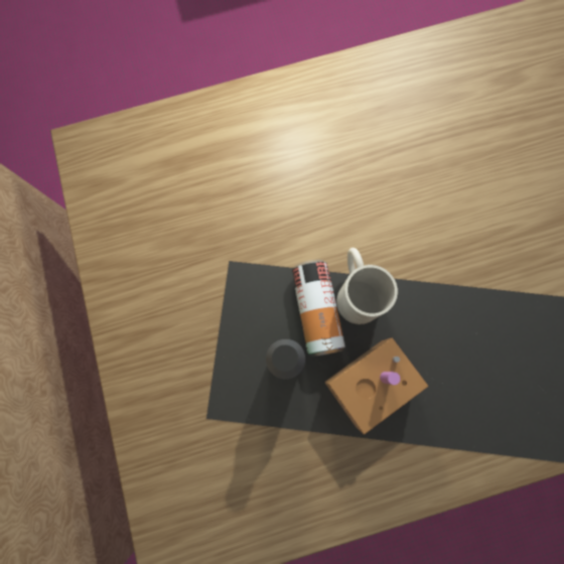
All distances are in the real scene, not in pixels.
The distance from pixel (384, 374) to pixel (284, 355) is 0.144 meters.
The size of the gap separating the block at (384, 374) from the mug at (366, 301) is 0.033 meters.
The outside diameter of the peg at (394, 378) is 0.014 meters.
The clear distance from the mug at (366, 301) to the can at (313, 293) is 0.006 meters.
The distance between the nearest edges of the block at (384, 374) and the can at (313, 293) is 0.022 meters.
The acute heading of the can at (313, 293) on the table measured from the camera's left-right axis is 80°.
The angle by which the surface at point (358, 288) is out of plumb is 89°.
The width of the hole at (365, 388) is 0.026 meters.
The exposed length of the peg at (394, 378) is 0.047 meters.
